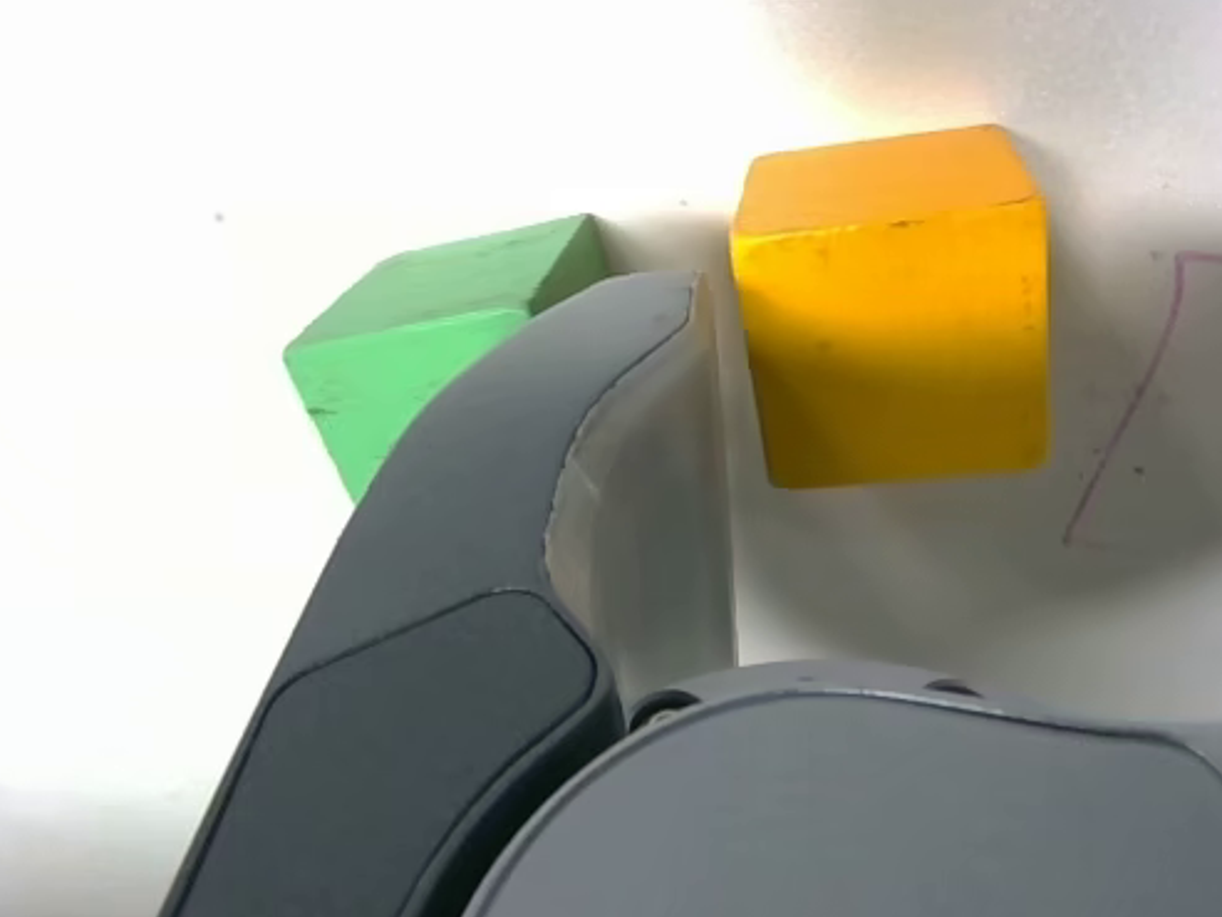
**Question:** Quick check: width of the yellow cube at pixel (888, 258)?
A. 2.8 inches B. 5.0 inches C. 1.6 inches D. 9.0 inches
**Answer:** C.

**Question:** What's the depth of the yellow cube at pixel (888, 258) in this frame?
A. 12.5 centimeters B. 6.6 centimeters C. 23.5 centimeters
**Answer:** A.

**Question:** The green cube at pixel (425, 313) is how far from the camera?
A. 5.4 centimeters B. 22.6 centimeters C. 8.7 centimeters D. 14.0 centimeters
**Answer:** D.

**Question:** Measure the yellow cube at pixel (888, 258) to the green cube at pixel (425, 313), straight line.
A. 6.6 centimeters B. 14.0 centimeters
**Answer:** A.

